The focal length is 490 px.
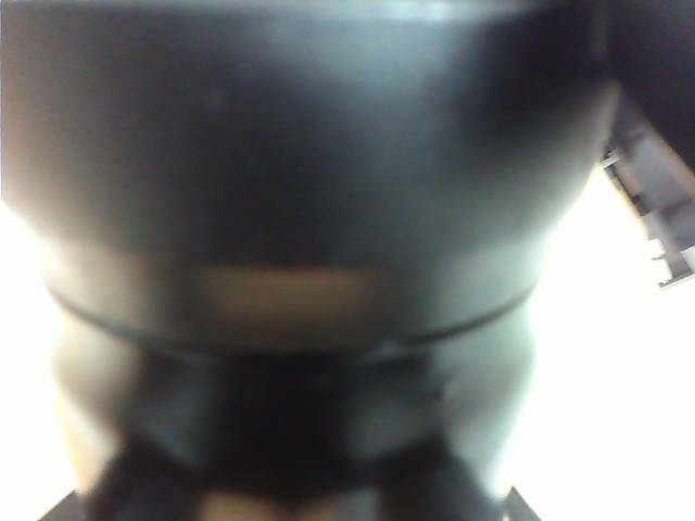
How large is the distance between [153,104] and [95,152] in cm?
1.5

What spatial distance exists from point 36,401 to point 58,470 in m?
0.042

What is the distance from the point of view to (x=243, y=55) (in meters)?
0.079

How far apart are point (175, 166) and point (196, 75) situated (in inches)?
0.62

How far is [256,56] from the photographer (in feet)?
0.259

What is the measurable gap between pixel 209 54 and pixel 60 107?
30 mm

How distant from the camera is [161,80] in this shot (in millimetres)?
81

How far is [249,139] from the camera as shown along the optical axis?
0.083 metres

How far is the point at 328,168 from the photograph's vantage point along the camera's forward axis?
84 millimetres

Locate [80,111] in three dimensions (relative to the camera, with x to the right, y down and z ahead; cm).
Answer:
(-4.7, -2.6, 8.6)

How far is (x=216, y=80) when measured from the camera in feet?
0.263

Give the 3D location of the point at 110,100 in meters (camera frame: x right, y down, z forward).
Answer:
(-0.041, -0.027, 0.084)

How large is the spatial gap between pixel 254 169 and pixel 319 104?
0.016 metres

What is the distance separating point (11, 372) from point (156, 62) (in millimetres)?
281

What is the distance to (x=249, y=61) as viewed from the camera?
79 mm

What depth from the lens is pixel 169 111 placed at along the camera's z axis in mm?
83

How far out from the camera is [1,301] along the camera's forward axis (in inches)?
11.82

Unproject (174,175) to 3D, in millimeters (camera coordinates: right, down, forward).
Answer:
(-31, -15, 86)
